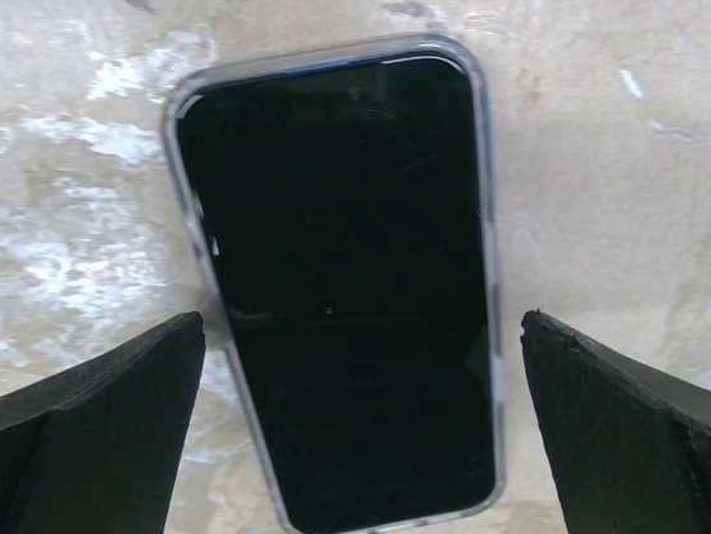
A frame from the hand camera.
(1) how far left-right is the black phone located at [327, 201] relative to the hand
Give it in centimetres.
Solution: Left by 0.8 centimeters
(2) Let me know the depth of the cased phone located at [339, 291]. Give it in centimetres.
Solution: 15.0 centimeters
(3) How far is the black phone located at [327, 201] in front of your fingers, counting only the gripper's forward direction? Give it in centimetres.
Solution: 2.6 centimeters
